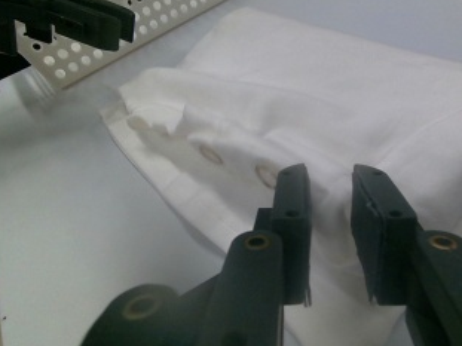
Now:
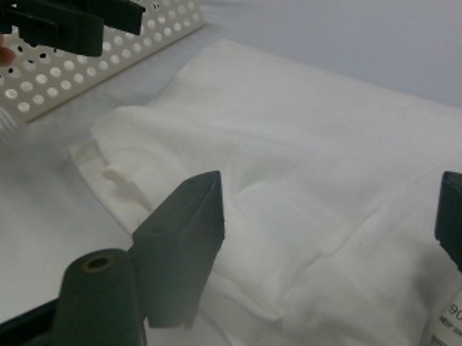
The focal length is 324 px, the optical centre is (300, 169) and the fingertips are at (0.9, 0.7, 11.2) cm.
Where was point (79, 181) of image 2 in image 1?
[109, 139]
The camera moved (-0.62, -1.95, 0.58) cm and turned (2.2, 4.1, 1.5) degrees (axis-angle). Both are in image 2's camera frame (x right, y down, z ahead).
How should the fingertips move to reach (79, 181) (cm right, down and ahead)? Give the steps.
In image 1: (109, 139)
Lens distortion: small
With the camera's turn undone = (109, 139) rotated by (-2.2, -4.1, -1.5) degrees = (76, 156)
Shift in y = 156 − 181 = -25 px
Pixels from centre = 156 − 169 = -13 px
Depth = (focal length × move down − pixels from centre × move ahead) / shift = (324 × (-1.95) − (-13) × 0.58) / (-25) = (-631.8 − (-7.54)) / (-25) = -624.26 / (-25) = 25.0 cm
Right of the camera ≈ -17.3 cm
Down from the camera ≈ 0.9 cm
Offset = (right, down, depth) − fingertips = (-17.3, 0.9, 25.0) − (0.9, 0.7, 11.2) = (-18.2, 0.2, 13.8) cm
Between the fingers? no
